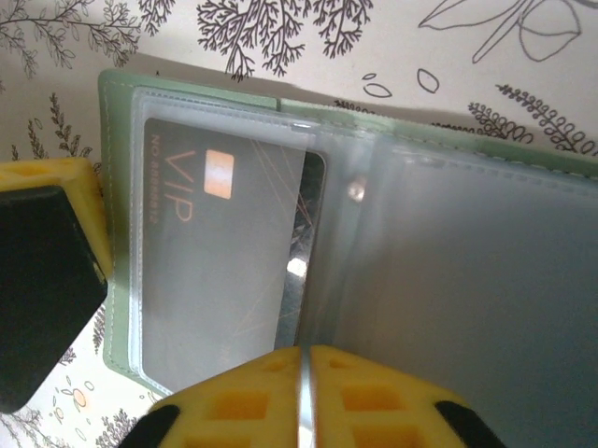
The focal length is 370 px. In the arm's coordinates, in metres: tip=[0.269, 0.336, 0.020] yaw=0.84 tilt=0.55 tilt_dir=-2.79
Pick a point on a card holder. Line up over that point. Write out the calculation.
Card holder: pixel (117, 216)
Spot straight below the gripper: (314, 354)
Offset right in the image ~ -0.071 m
Offset up in the image ~ 0.034 m
Image right, in the arm's axes = (cos(yaw), sin(yaw)) = (cos(0.84), sin(0.84)) = (0.667, 0.745)
Image up, in the arm's axes = (-sin(yaw), cos(yaw)) = (-0.745, 0.667)
Move = offset right * image right + offset up * image up = -0.071 * (0.667, 0.745) + 0.034 * (-0.745, 0.667) = (-0.073, -0.030) m
New position = tip + move = (0.269, 0.336) + (-0.073, -0.030) = (0.196, 0.306) m
Distance to move = sqrt((-0.073)**2 + (-0.030)**2) = 0.079 m
Lined up before moving (within 0.02 m)? 0.079 >= 0.02, so no
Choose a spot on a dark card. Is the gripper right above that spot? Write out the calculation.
Dark card: pixel (224, 271)
Spot straight below the gripper: (314, 354)
Offset right in the image ~ -0.028 m
Offset up in the image ~ 0.021 m
Image right, in the arm's axes = (cos(yaw), sin(yaw)) = (cos(0.84), sin(0.84)) = (0.667, 0.745)
Image up, in the arm's axes = (-sin(yaw), cos(yaw)) = (-0.745, 0.667)
Move = offset right * image right + offset up * image up = -0.028 * (0.667, 0.745) + 0.021 * (-0.745, 0.667) = (-0.034, -0.007) m
New position = tip + move = (0.269, 0.336) + (-0.034, -0.007) = (0.235, 0.329) m
Distance to move = sqrt((-0.034)**2 + (-0.007)**2) = 0.035 m
Lined up (within 0.02 m)? 0.035 >= 0.02, so no
